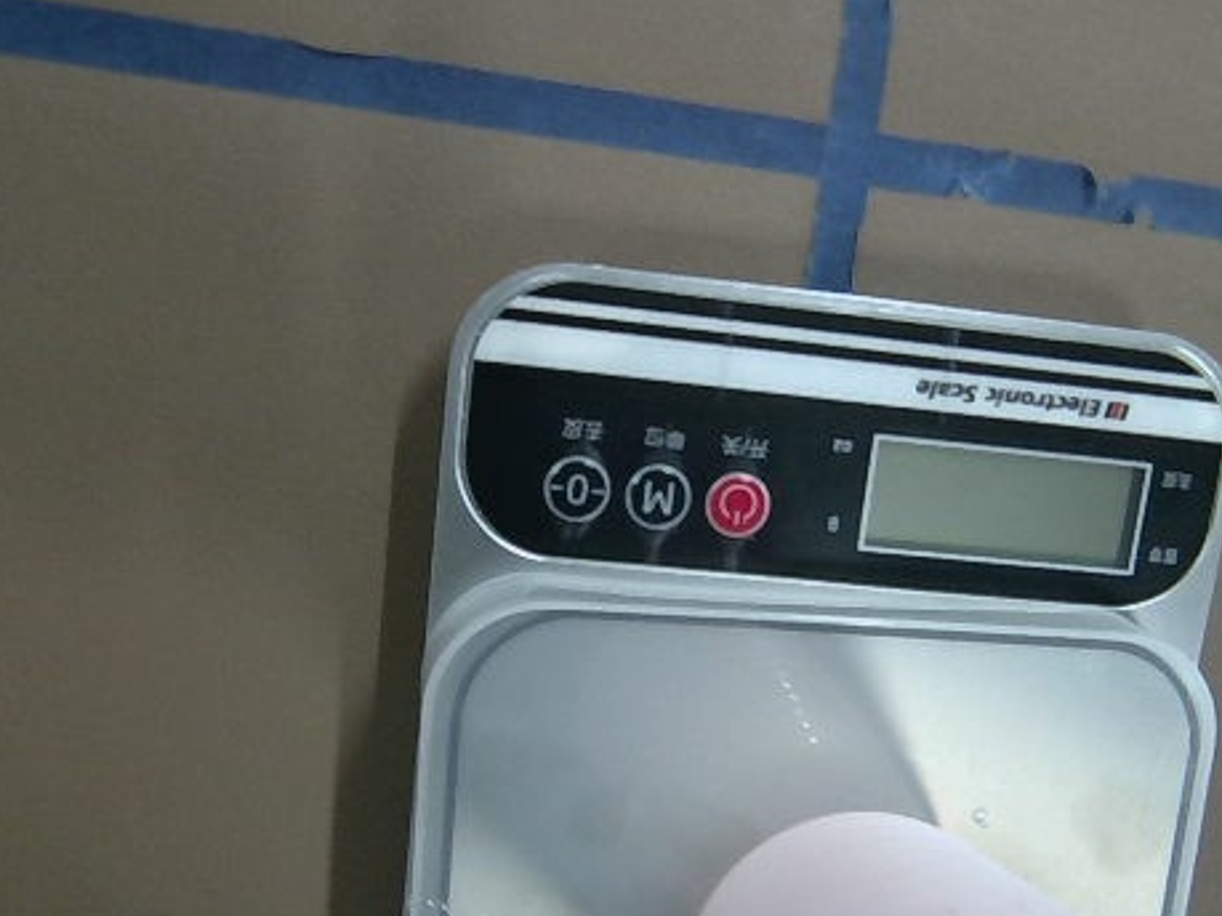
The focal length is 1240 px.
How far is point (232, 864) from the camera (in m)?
0.242
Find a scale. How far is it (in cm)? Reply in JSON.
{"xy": [792, 557], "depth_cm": 22.5}
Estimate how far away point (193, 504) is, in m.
0.228
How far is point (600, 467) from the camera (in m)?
0.218
